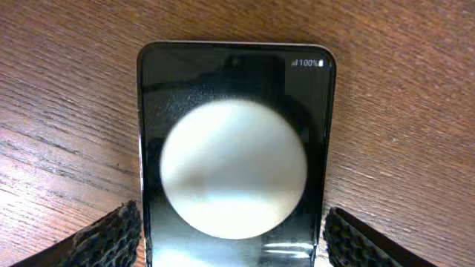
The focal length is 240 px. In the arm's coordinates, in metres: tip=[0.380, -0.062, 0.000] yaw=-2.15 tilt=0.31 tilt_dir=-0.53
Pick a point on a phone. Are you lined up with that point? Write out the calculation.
Phone: pixel (277, 76)
Spot straight below the gripper: (235, 216)
Offset right in the picture ≈ 0.015 m
Offset up in the picture ≈ 0.056 m
Picture right, in the arm's axes = (cos(yaw), sin(yaw)) = (cos(-2.15), sin(-2.15)) = (-0.547, -0.837)
Picture up, in the arm's axes = (-sin(yaw), cos(yaw)) = (0.837, -0.547)
Move = offset right * picture right + offset up * picture up = 0.015 * (-0.547, -0.837) + 0.056 * (0.837, -0.547) = (0.039, -0.043) m
Target = tip + move = (0.380, -0.062) + (0.039, -0.043) = (0.419, -0.105) m
Length of the move = sqrt(0.039^2 + (-0.043)^2) = 0.058 m
Lined up (within 0.02 m)? 0.058 >= 0.02, so no
